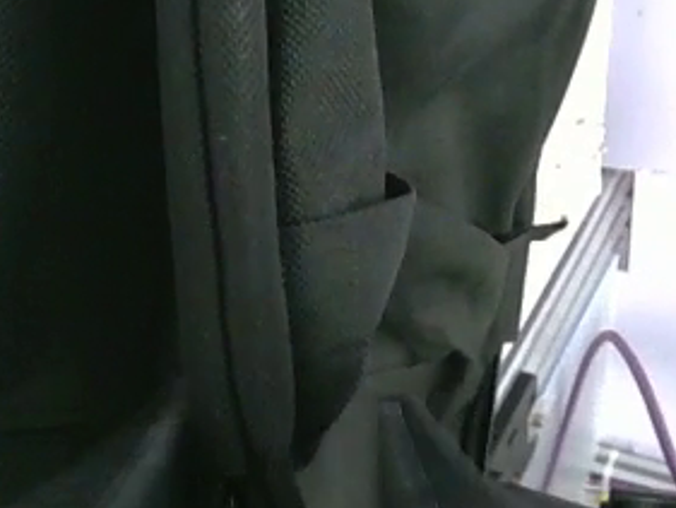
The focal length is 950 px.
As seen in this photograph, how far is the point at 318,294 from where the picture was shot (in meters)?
0.135

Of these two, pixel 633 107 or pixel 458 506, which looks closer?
pixel 458 506

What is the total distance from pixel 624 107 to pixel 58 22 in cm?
58.9

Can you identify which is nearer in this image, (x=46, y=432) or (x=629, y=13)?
(x=46, y=432)

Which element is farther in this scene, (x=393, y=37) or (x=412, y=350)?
(x=412, y=350)

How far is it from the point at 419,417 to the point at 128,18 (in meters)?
0.071

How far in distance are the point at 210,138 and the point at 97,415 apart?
0.062 meters

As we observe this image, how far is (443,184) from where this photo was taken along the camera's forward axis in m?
0.301

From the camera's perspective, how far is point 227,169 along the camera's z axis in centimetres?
11.6

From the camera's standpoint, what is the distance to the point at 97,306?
0.487 ft

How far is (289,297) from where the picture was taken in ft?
0.425

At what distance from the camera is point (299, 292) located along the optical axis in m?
0.132

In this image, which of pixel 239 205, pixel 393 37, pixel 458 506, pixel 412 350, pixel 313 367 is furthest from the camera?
pixel 412 350

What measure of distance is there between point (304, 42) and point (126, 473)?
62mm

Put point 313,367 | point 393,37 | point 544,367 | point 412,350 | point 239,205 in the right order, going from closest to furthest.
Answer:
point 239,205 → point 313,367 → point 393,37 → point 412,350 → point 544,367

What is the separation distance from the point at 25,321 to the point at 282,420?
4.7 centimetres

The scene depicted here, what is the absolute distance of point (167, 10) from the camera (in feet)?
0.378

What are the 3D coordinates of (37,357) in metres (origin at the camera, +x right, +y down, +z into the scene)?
(-0.047, 0.016, 0.145)

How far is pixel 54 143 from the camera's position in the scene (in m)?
0.137

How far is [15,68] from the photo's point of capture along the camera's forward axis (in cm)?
13.2

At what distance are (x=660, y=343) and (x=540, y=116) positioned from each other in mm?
491

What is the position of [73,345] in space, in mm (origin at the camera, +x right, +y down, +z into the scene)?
(-42, 15, 148)

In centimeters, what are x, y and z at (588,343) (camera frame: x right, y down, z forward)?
(18.9, 6.8, 71.3)
